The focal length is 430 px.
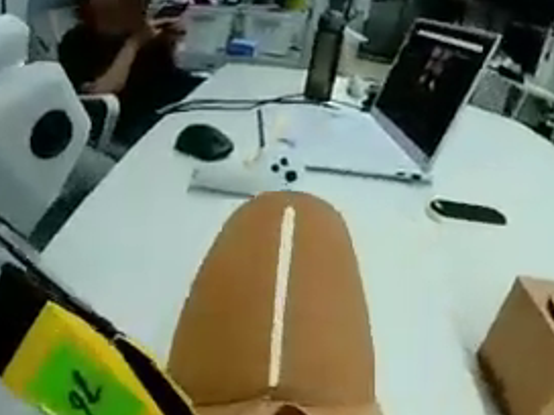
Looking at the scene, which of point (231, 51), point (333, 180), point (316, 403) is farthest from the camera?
point (231, 51)

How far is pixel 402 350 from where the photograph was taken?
314 millimetres

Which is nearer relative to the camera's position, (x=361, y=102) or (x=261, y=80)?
(x=361, y=102)

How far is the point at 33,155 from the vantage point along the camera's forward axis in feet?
0.546

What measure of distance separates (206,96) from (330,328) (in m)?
0.914

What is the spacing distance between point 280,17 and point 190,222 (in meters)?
1.916

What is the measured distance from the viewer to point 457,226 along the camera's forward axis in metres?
0.529

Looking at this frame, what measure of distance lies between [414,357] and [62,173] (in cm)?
27.7

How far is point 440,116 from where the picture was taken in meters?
0.632

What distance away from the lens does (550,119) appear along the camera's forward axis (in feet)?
15.847

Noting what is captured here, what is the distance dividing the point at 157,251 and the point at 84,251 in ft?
0.244

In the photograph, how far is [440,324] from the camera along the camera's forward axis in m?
0.347

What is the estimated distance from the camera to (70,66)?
1.280 metres

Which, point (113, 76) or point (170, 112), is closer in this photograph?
point (170, 112)

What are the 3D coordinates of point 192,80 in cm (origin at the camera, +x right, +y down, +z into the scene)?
(-29.3, -44.5, 142.1)

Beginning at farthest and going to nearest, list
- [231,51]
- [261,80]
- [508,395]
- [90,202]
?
1. [231,51]
2. [261,80]
3. [90,202]
4. [508,395]

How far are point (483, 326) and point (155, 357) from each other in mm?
286

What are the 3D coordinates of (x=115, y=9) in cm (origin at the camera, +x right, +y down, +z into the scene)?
(-55.3, -69.4, 127.9)

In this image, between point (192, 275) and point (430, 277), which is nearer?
point (192, 275)

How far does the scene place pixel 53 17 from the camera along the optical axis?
52.32 inches

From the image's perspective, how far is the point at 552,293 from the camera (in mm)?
264

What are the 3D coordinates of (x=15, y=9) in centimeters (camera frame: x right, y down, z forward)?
(-129.2, -104.9, 167.3)

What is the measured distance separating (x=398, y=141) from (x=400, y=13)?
572.1 cm
